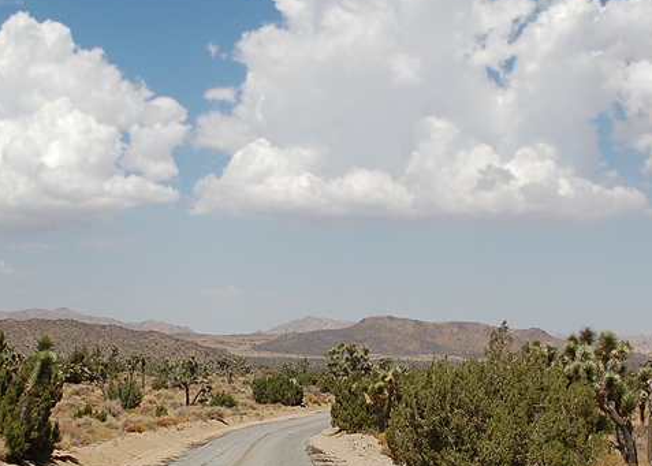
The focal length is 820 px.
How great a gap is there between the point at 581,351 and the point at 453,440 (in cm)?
1450

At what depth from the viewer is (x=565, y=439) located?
21.5 m

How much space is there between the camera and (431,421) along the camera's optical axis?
23.9 meters

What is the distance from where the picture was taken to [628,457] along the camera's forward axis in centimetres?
2824

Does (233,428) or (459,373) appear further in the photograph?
(233,428)

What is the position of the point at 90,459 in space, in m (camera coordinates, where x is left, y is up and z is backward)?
(10.14, -9.78, -34.96)

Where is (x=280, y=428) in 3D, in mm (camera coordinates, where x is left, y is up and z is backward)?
(3461, -14847, -62188)

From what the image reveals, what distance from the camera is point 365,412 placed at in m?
56.1

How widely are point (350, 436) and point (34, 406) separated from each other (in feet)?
89.3

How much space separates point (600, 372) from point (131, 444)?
23878mm

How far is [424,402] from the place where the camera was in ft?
80.4

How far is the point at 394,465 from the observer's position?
32813 mm

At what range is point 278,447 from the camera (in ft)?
139

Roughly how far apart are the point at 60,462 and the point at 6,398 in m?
4.80

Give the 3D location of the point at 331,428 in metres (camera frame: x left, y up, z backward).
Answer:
(-0.38, -15.31, -64.27)

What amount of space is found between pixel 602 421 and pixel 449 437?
9.57m

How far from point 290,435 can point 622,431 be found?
1114 inches

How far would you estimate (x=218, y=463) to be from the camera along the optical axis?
3247 cm

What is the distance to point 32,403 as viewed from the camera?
30.0 meters

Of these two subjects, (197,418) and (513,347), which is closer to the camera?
(513,347)
